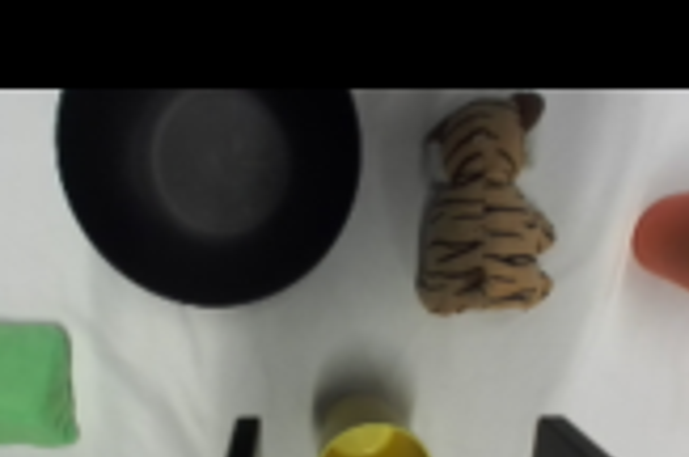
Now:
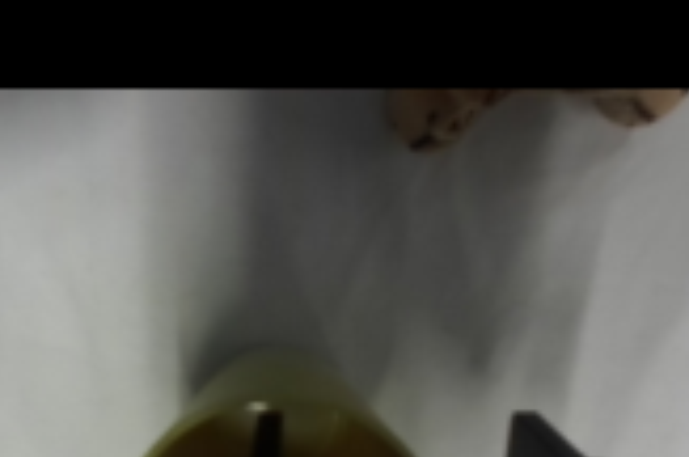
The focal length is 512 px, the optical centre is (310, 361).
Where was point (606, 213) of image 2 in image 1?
[519, 332]
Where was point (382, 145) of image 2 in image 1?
[413, 303]
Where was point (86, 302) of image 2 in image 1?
[272, 370]
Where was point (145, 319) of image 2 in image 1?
[299, 378]
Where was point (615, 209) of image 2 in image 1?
[523, 330]
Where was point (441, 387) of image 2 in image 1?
[439, 412]
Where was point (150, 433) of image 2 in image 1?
[295, 431]
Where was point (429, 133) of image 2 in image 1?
[434, 311]
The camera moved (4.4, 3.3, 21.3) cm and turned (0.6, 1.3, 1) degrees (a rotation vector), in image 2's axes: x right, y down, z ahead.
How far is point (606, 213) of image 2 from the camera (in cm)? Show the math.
In image 1: (519, 332)
Lens distortion: small
Corrected for the turn = (519, 332) rotated by (-0.6, -1.3, -1) degrees = (505, 334)
Disparity in y = 334 - 213 = 121 px
Pixels from centre = 334 - 361 = -27 px
Depth = (focal length * move down - pixels from centre * move ahead) / disparity = (512 * 3.3 - (-27) * 21.3) / 121 = (1689.6 - (-575.1)) / 121 = 2264.7 / 121 = 18.7 cm
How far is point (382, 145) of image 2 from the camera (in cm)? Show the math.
In image 1: (413, 303)
Lens distortion: small
Corrected for the turn = (413, 303) rotated by (-0.6, -1.3, -1) degrees = (400, 307)
Disparity in y = 307 - 145 = 162 px
Pixels from centre = 307 - 361 = -54 px
Depth = (focal length * move down - pixels from centre * move ahead) / disparity = (512 * 3.3 - (-54) * 21.3) / 162 = (1689.6 - (-1150.2)) / 162 = 2839.8 / 162 = 17.5 cm
